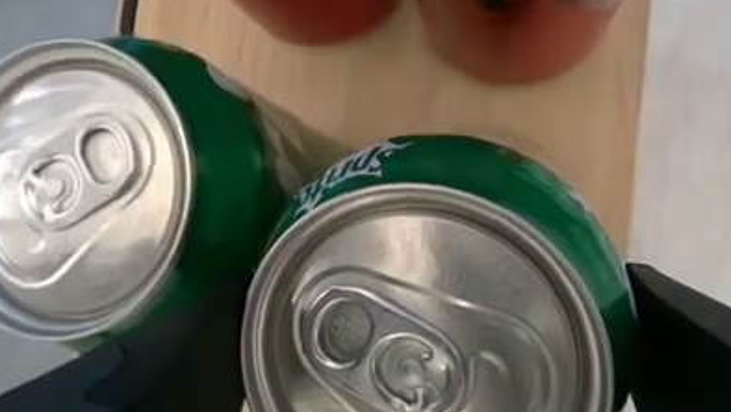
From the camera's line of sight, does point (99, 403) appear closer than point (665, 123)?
Yes

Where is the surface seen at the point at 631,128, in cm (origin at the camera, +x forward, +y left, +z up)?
(19.6, -8.6, 2.5)

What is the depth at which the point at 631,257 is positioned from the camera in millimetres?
237

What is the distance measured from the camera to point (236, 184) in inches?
3.90

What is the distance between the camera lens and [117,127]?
91mm

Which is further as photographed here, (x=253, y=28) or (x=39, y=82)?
(x=253, y=28)

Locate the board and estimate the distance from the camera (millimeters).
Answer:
(308, 88), 218 millimeters

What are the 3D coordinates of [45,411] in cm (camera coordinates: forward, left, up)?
(5.9, 3.2, -2.0)

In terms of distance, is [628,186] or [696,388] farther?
[628,186]

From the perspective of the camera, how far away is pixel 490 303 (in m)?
0.084

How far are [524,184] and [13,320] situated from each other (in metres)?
0.081

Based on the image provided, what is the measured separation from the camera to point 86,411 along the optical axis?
0.060 meters

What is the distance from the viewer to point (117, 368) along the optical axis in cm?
6.9

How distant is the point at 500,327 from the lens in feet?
0.274

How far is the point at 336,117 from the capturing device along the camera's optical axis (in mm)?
215

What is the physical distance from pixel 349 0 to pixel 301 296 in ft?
0.412

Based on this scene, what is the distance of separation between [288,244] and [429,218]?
2.1 cm

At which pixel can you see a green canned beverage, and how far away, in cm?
[431,346], 8.5 cm

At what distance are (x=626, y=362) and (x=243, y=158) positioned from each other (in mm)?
67
